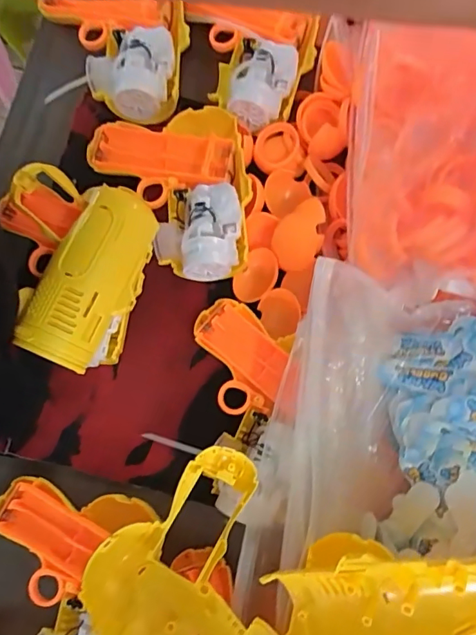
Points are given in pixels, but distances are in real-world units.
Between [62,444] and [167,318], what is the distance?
0.12 m

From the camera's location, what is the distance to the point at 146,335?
1.221 feet

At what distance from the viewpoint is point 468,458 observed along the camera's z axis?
0.26m

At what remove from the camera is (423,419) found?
27.8 centimetres

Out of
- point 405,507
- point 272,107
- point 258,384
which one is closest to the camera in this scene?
point 405,507

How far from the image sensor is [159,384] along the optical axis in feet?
1.22

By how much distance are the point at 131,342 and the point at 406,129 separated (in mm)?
253

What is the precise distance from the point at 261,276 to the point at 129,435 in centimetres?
15.8

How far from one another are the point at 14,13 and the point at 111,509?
1.33m

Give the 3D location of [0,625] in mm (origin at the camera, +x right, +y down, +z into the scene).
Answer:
(-165, 214, 323)

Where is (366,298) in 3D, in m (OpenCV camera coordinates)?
(0.080, -0.011, 0.299)

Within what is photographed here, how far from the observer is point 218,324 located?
362 millimetres

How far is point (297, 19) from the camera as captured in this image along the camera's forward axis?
1.330 ft

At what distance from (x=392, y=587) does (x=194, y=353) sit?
8.25 inches

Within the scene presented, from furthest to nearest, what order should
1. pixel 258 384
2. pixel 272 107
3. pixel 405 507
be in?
pixel 272 107, pixel 258 384, pixel 405 507

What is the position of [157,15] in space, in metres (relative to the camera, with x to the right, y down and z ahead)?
(-0.064, -0.241, 0.417)

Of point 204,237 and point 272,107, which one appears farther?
point 272,107

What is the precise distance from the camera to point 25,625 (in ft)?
1.05

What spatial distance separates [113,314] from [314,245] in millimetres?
156

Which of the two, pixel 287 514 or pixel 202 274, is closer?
pixel 287 514

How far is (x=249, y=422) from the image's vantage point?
1.103 feet

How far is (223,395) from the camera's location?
0.34m
